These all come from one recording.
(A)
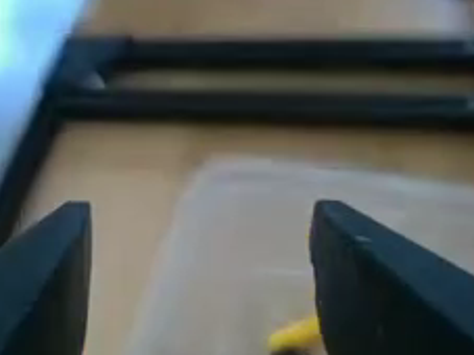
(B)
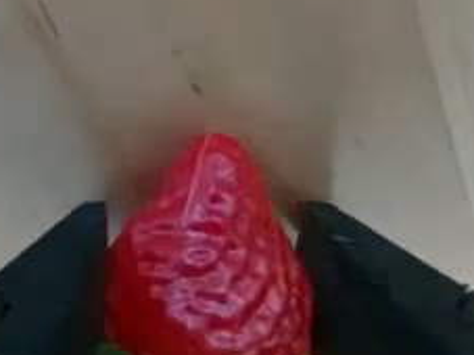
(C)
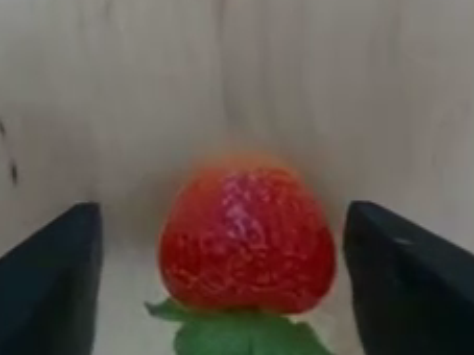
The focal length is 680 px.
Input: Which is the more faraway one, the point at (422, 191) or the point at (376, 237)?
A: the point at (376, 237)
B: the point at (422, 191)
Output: B: the point at (422, 191)
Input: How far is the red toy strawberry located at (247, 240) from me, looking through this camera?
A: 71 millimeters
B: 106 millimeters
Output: B: 106 millimeters
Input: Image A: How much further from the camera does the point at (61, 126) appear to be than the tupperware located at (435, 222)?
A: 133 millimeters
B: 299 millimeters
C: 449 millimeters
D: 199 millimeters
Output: A: 133 millimeters
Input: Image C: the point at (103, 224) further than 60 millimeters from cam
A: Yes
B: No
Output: A: Yes
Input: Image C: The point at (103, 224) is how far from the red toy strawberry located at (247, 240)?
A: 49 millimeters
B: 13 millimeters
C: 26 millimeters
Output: C: 26 millimeters
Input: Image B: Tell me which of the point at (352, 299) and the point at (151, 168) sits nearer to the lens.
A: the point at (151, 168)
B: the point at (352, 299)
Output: B: the point at (352, 299)
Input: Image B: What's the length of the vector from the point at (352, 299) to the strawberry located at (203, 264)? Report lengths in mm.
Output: 19 millimeters
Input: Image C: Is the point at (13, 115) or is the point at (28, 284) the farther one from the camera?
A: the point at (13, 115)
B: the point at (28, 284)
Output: A: the point at (13, 115)
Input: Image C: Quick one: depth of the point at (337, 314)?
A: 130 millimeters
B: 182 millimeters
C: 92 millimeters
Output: A: 130 millimeters
